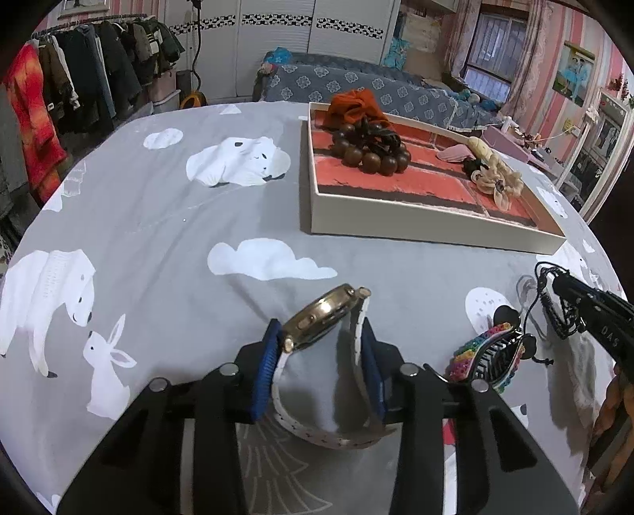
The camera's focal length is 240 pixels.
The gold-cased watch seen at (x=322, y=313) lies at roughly 10 centimeters from the camera.
